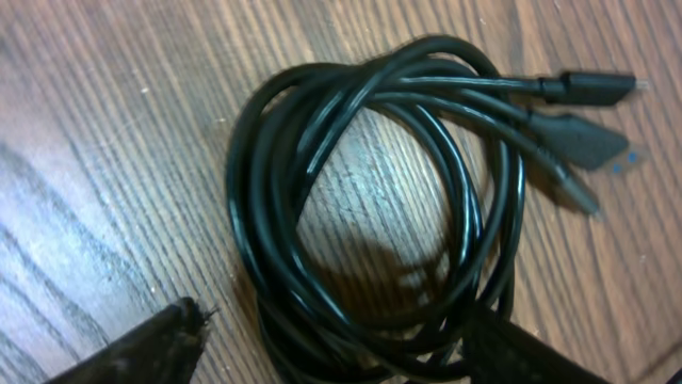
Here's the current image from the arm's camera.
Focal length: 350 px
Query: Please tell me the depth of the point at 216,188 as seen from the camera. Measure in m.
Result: 0.113 m
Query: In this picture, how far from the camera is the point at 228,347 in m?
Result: 0.118 m
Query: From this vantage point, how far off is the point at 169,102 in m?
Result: 0.109 m
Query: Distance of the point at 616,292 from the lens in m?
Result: 0.141 m
